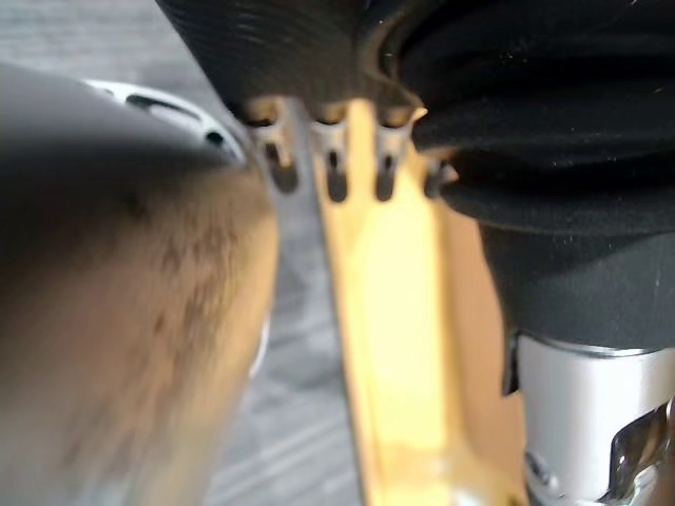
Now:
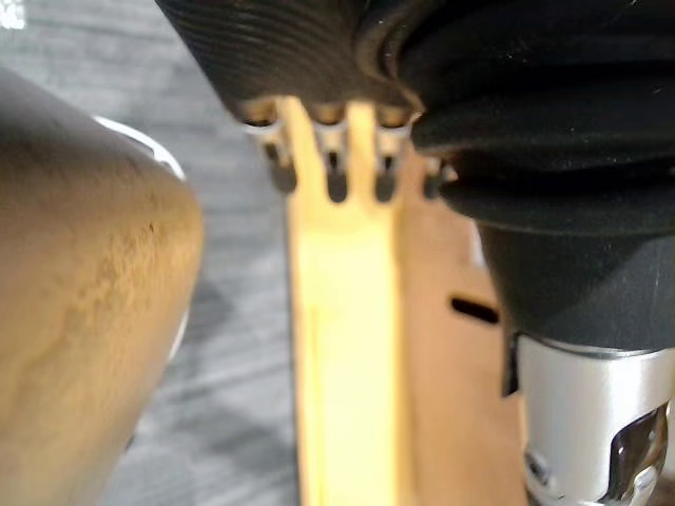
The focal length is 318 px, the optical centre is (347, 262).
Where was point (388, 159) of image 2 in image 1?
on the gripper
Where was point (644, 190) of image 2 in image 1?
on the gripper
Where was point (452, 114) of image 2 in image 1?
on the gripper
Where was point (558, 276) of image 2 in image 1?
on the gripper
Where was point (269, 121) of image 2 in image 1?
on the gripper
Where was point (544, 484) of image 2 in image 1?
on the gripper
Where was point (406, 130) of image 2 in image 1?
on the gripper
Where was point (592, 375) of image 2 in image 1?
moved
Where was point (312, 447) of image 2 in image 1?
[369, 402]
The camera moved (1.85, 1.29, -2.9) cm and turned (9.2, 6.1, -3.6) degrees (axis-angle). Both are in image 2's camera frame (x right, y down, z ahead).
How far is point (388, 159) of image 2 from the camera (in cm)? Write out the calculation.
Match in image 1: it moves with the camera, so can't triangulate
Estimated depth ≈ 15.3 cm
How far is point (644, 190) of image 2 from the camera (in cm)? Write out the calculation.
Match in image 1: it moves with the camera, so can't triangulate
Estimated depth ≈ 4.8 cm
